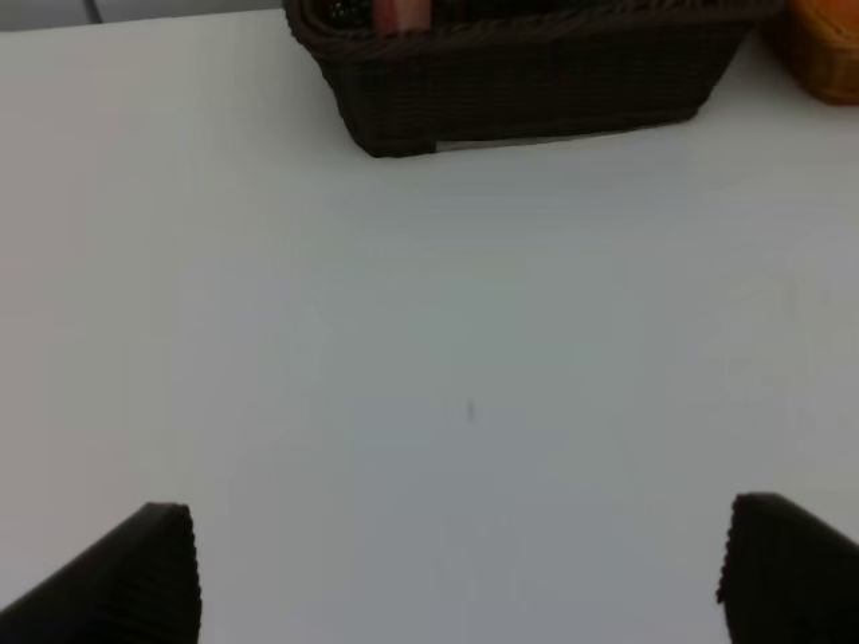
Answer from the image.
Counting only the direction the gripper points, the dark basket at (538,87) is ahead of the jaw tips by 41.4 centimetres.
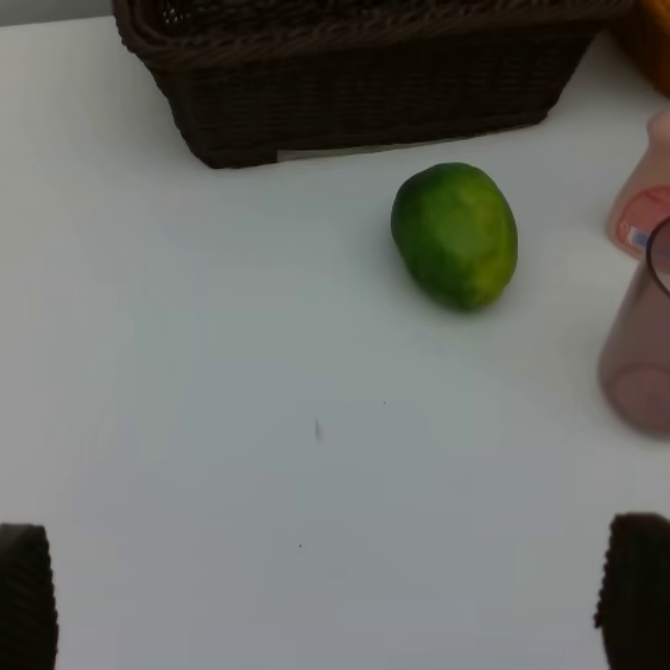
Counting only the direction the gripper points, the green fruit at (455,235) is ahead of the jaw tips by 32.2 centimetres.
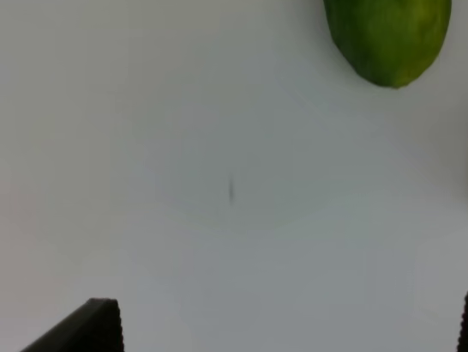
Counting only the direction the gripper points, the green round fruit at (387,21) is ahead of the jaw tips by 14.6 centimetres.
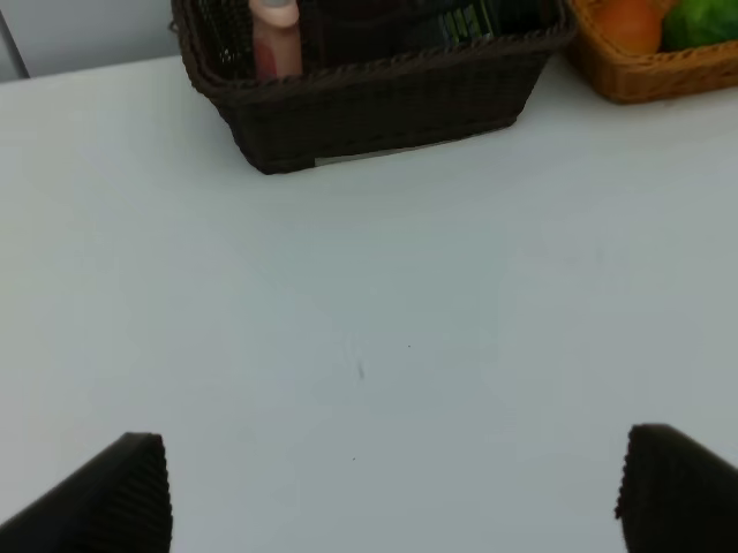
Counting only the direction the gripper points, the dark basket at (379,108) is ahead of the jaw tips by 44.4 centimetres.
